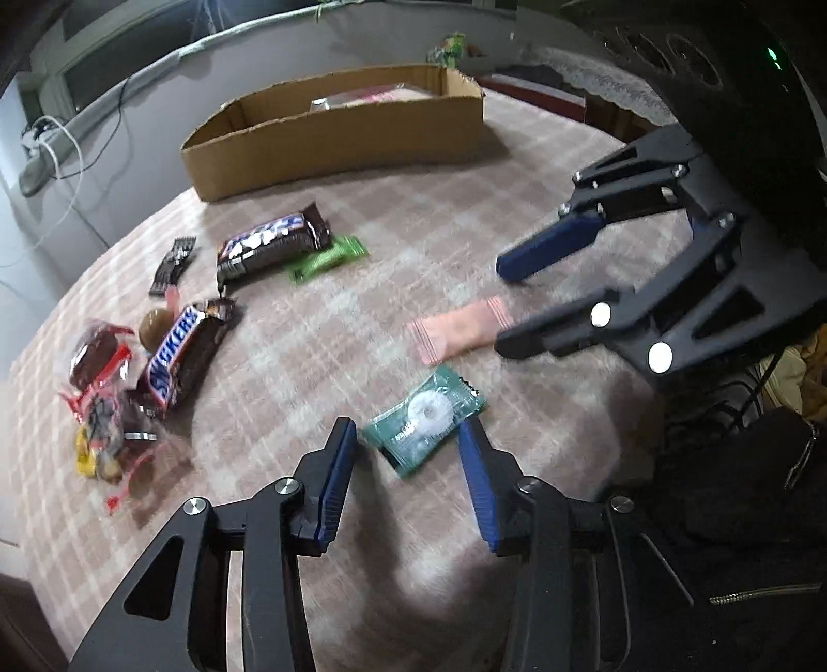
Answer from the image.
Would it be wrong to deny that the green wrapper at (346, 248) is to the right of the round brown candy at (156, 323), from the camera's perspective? yes
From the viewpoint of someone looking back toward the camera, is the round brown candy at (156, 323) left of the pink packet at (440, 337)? no
